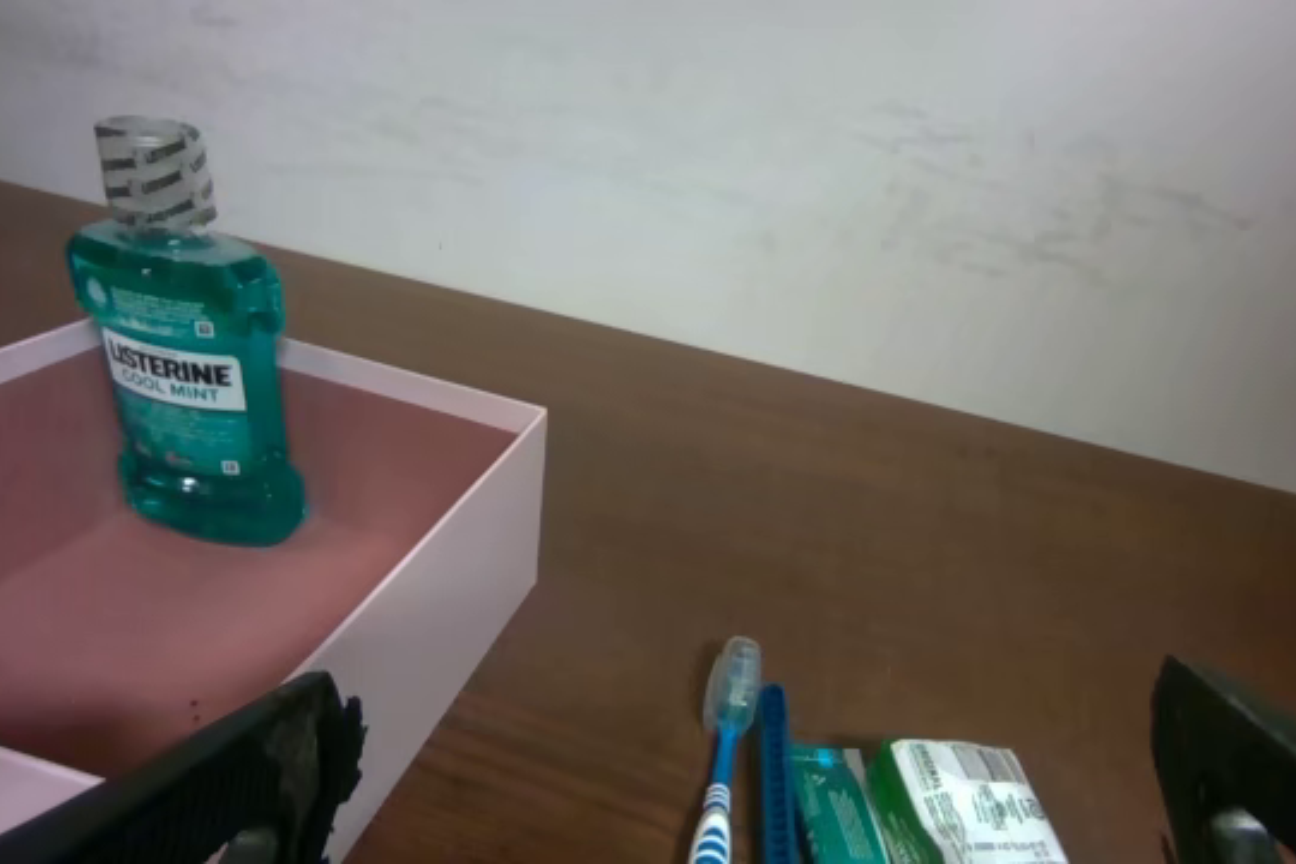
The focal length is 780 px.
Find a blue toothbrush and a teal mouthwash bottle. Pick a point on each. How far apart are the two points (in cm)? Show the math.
Blue toothbrush: pixel (735, 670), depth ≈ 31.0 cm
Teal mouthwash bottle: pixel (176, 284), depth ≈ 28.4 cm
Difference across the image ≈ 25.5 cm
Depth difference = 31.0 - 28.4 = 2.6 cm
Total distance = √(difference across the image² + depth difference²) = √(25.5² + 2.6²) = 25.6 cm
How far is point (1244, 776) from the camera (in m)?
0.076
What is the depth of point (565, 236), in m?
0.622
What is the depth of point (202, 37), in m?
0.606
